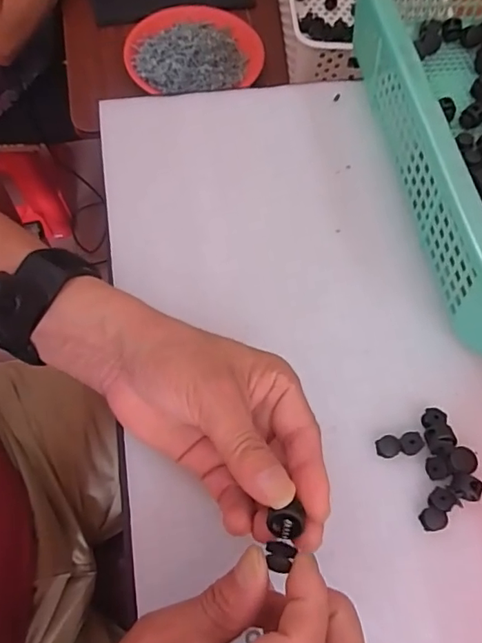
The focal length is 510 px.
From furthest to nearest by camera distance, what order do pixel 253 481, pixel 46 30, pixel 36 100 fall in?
pixel 36 100, pixel 46 30, pixel 253 481

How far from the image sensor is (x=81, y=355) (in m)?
0.287

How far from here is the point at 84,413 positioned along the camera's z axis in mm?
466

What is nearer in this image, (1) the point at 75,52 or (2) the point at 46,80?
(1) the point at 75,52

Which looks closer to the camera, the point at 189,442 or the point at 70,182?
the point at 189,442

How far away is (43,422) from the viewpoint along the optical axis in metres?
0.454

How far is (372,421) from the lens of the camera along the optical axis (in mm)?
325

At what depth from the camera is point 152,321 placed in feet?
0.898

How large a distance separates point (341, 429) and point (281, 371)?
0.259 ft

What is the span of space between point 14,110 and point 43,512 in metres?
0.821

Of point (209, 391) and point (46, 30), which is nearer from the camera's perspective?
point (209, 391)

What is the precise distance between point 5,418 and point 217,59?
576mm

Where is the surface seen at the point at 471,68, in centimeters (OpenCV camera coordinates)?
(19.9, -21.9, 46.5)

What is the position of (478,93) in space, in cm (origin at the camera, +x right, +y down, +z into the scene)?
(19.7, -19.0, 44.7)

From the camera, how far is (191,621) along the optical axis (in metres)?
0.207

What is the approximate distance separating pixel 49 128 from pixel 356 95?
0.739 m

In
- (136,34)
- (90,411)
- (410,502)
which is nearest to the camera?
(410,502)

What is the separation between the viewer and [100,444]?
0.467 m

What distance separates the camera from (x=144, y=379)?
26.0 cm

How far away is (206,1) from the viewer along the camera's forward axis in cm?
83.0

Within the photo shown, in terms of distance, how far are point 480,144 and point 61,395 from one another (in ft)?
1.345

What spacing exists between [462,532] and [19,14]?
853 millimetres

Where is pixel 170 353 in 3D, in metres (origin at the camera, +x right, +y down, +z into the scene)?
(-0.035, 0.016, 0.254)
